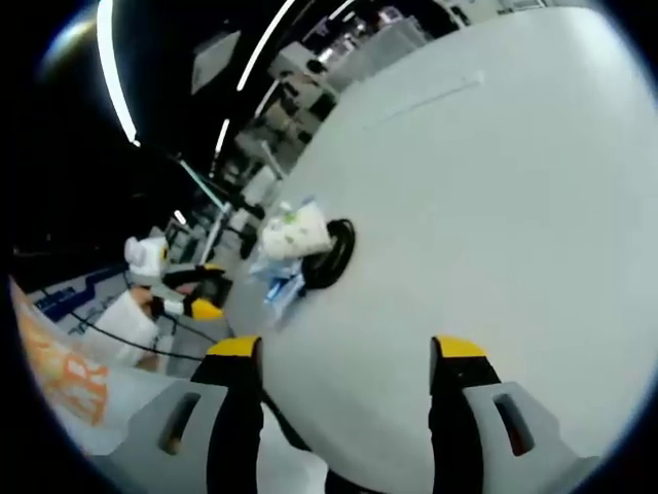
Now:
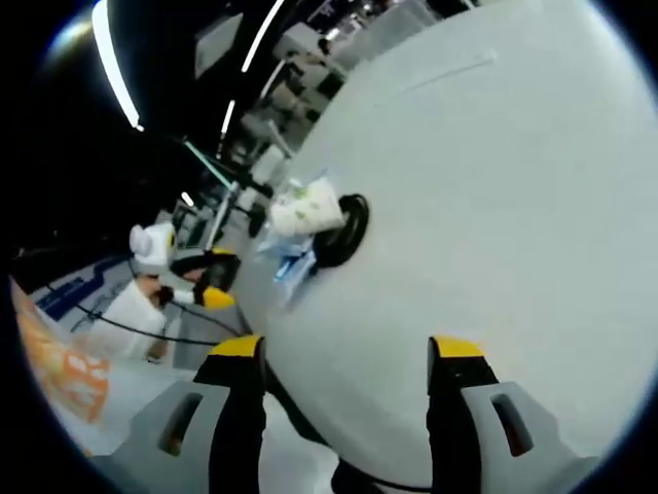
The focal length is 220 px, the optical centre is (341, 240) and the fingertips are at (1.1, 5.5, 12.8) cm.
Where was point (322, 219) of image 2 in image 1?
[310, 244]
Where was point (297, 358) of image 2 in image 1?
[287, 375]
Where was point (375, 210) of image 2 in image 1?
[361, 235]
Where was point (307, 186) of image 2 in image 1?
[296, 211]
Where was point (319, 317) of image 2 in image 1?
[309, 336]
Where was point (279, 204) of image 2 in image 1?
[269, 228]
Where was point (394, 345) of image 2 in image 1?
[382, 360]
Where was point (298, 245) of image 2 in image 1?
[288, 268]
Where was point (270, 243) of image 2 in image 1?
[261, 265]
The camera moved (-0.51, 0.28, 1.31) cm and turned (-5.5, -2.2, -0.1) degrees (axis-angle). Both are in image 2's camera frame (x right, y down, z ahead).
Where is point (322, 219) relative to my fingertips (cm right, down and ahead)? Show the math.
Same point in image 1: (310, 244)
Lens distortion: small
Corrected for the turn = (310, 244) rotated by (5.5, 2.2, 0.1) degrees = (319, 223)
Parallax in y = 223 - 219 = 4 px, too small to triangulate
Depth by eye ≈ 26.3 cm
Right of the camera = (x - centre x) × depth / focal length = (322 - 341) × 26.3 / 220 = -2.3 cm
Down from the camera = (y - centre y) × depth / focal length = (219 - 240) × 26.3 / 220 = -2.5 cm
From the fingertips = (right, down, depth) - fingertips = (-2.3, -2.5, 26.3) - (1.1, 5.5, 12.8) = (-3.4, -8.0, 13.5) cm
Between the fingers? no
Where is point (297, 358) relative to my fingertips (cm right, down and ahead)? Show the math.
Same point in image 1: (287, 375)
Lens distortion: too large to triangulate
Depth by eye ≈ 25.5 cm
Right of the camera ≈ -5.7 cm
Down from the camera ≈ 15.5 cm
From the fingertips = (right, down, depth) - fingertips = (-5.7, 15.5, 25.5) - (1.1, 5.5, 12.8) = (-6.8, 10.0, 12.7) cm
Between the fingers? no
